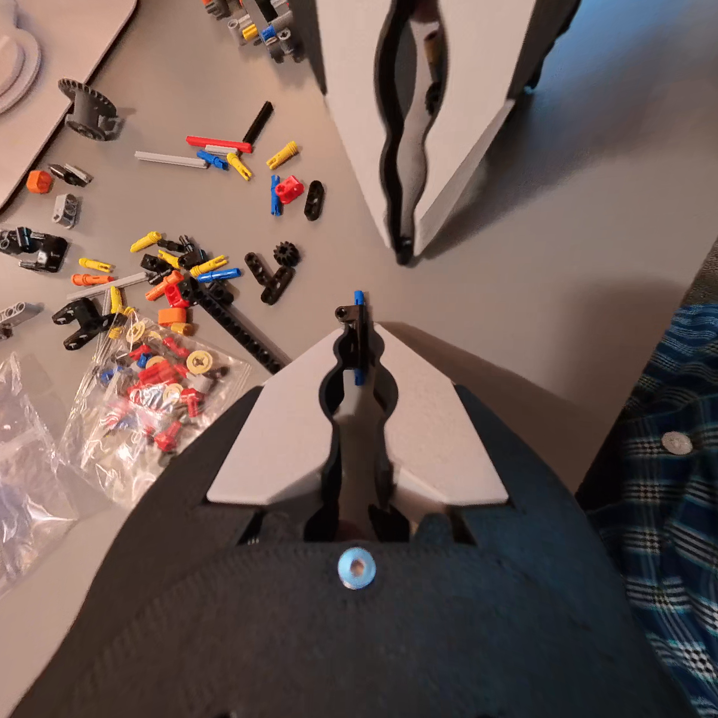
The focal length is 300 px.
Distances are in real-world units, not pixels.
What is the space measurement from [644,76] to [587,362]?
15.4 cm

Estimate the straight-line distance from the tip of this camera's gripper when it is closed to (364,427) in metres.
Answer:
0.049

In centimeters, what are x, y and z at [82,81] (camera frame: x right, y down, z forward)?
(-20.5, -20.6, 22.3)

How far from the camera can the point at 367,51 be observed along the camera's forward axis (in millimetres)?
93

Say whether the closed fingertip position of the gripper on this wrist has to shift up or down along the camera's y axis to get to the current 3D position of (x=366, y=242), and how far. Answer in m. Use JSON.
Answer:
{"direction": "up", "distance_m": 0.048}

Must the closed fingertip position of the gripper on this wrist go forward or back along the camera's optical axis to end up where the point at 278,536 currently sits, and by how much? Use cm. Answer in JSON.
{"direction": "back", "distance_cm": 9.5}

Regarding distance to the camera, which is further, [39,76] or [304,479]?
[39,76]

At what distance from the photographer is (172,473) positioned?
0.224ft

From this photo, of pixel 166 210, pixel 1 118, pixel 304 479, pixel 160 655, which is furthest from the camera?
pixel 1 118

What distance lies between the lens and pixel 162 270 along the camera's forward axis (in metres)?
0.180

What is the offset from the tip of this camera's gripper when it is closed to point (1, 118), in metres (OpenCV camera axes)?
(-0.274, -0.169, 0.079)

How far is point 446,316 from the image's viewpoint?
149 mm

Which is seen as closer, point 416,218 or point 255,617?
point 255,617

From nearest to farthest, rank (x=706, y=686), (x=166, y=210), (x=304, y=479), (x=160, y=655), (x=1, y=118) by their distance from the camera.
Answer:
(x=160, y=655)
(x=304, y=479)
(x=706, y=686)
(x=166, y=210)
(x=1, y=118)

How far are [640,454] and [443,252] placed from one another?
13.7 centimetres

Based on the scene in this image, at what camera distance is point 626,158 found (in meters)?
0.148

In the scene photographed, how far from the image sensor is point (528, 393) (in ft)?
0.446

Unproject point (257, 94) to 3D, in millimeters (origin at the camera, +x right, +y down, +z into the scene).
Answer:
(-67, -173, 197)

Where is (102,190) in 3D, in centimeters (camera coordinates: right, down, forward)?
(-17.4, -11.4, 20.4)

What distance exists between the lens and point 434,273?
0.154m

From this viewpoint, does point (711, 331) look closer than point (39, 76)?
Yes

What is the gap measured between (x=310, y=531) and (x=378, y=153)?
0.531 ft

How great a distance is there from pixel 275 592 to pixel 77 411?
0.192m

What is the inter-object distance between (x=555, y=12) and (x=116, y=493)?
24.5cm

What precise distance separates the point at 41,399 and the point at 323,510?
183 mm

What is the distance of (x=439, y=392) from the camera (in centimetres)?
9.2

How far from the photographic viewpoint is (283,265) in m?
0.166
